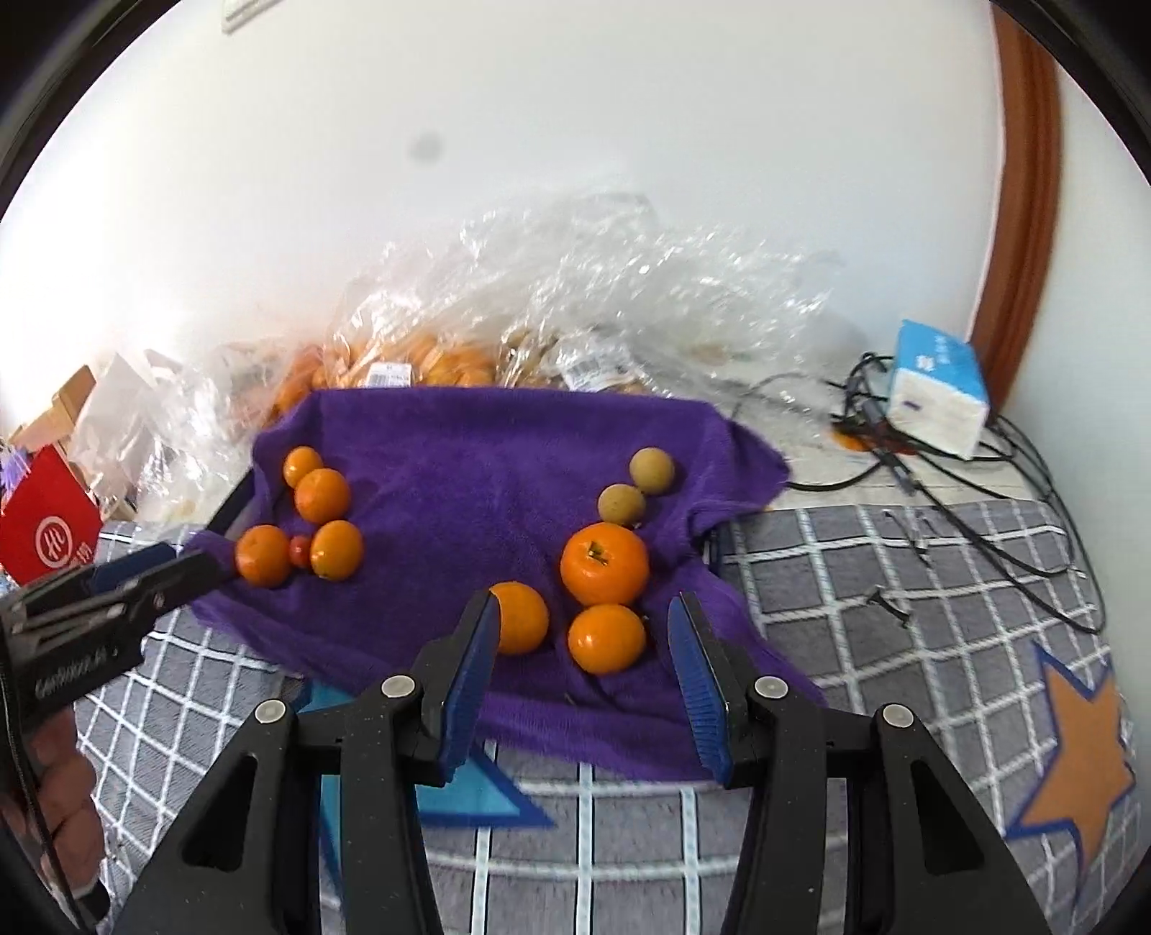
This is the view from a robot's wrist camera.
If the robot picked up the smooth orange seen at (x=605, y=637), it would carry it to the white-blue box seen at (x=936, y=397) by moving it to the right in the frame.
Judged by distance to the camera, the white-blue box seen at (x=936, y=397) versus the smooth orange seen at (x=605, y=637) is farther.
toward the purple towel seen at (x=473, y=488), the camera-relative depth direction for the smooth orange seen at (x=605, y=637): farther
